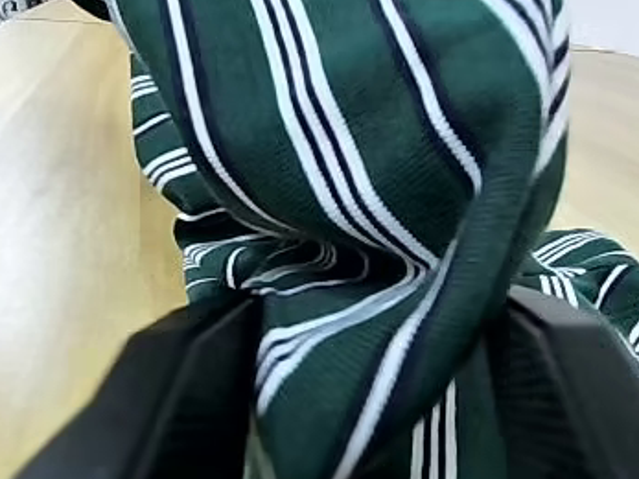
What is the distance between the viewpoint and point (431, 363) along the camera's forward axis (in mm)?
73

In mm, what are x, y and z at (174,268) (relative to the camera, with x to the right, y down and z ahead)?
(-56, 11, 226)

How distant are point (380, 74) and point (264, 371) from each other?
0.047m

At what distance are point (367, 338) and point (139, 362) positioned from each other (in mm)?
29

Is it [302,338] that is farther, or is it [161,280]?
[161,280]

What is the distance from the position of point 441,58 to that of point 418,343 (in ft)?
0.136

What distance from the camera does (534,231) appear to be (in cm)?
7.7

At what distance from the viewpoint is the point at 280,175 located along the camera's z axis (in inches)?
3.50

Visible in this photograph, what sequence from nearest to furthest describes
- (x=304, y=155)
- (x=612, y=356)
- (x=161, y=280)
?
(x=612, y=356) < (x=304, y=155) < (x=161, y=280)

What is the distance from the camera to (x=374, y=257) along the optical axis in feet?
0.290

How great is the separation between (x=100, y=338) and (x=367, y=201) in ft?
0.441

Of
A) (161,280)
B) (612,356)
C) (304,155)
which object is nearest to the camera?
(612,356)

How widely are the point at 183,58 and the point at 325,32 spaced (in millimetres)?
25

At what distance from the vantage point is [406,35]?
0.272 ft

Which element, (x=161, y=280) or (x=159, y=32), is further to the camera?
(x=161, y=280)

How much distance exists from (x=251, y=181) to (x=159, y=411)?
3.9 cm

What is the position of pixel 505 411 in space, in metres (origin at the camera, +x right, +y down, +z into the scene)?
(0.026, 0.024, 0.076)

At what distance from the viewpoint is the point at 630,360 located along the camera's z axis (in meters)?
0.063

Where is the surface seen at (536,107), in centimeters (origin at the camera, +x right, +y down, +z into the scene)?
(3.1, -1.9, 7.6)

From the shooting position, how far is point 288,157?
8.8 centimetres

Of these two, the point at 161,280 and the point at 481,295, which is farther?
the point at 161,280

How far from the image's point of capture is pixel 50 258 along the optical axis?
0.764 ft

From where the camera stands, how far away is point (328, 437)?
73 millimetres
